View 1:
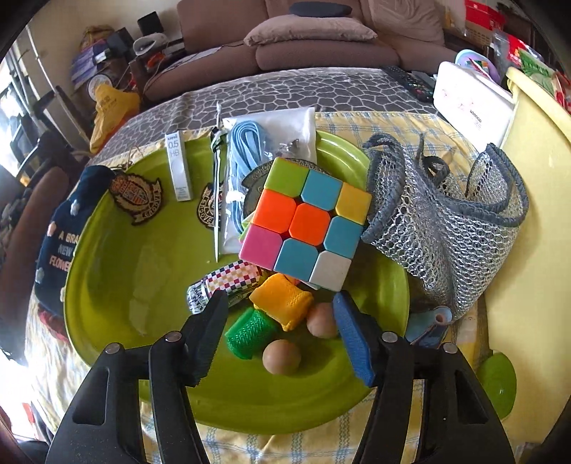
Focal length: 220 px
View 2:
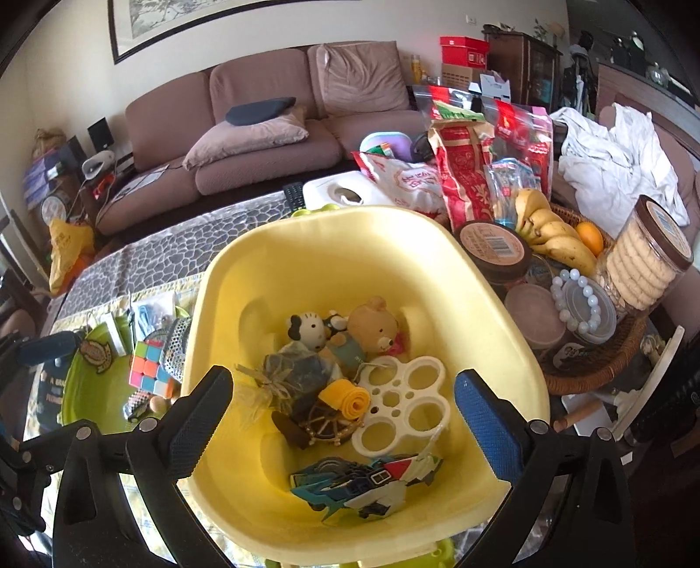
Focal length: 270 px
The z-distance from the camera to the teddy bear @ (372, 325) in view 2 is 0.257 metres.
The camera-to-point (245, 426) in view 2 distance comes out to 0.180 metres.
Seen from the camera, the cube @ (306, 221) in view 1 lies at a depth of 0.107 metres.
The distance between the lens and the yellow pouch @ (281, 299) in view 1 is 0.127 metres.
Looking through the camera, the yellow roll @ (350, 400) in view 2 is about 0.207 metres away.
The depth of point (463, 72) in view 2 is 1.286 metres.
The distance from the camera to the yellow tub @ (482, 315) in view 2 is 0.170 metres.
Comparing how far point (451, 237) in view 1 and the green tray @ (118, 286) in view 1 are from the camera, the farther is the green tray @ (118, 286) in view 1.
